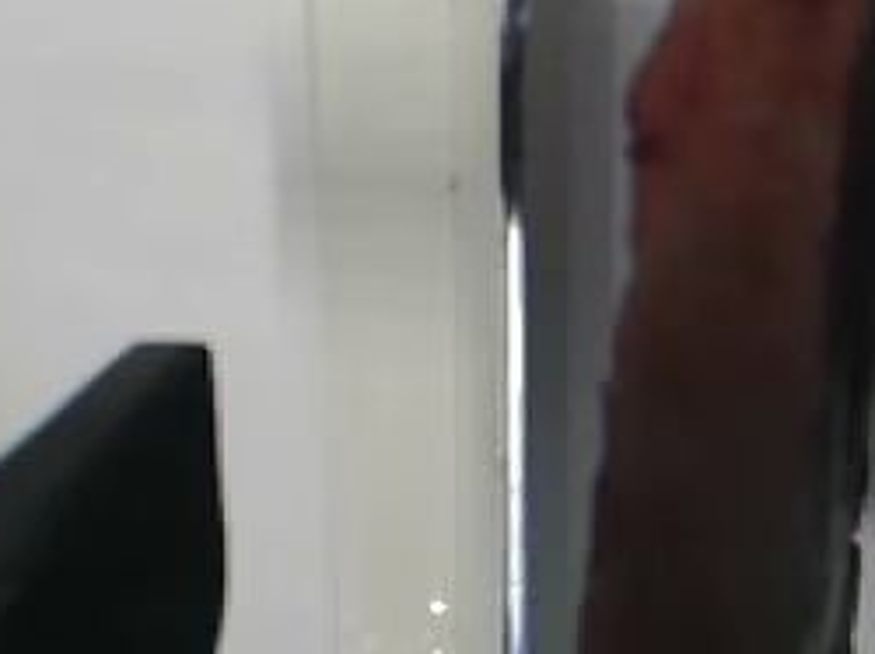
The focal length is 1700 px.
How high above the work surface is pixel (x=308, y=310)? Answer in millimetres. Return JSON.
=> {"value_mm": 0}
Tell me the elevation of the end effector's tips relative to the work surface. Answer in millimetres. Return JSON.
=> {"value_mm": 75}
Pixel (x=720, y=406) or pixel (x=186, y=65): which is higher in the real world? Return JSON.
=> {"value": "pixel (x=720, y=406)"}
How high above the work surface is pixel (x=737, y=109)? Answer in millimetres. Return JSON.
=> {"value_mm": 85}
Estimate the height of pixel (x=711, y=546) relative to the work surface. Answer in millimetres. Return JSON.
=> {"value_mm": 95}
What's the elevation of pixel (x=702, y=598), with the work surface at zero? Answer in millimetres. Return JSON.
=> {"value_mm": 95}
